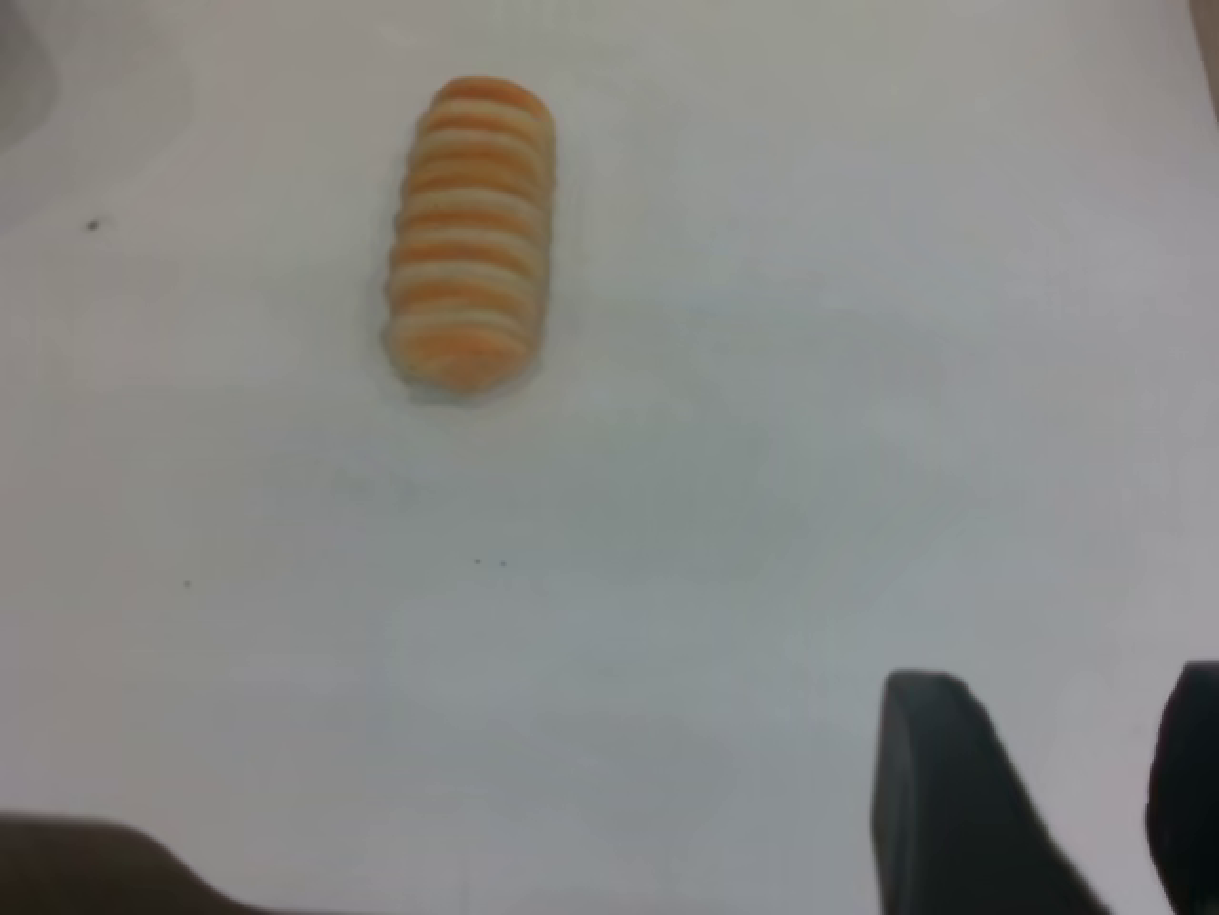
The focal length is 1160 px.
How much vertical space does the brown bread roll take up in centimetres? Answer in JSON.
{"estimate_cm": 4.3}

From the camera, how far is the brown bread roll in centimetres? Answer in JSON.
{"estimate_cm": 44.7}

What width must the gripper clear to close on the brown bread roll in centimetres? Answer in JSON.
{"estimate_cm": 6.1}

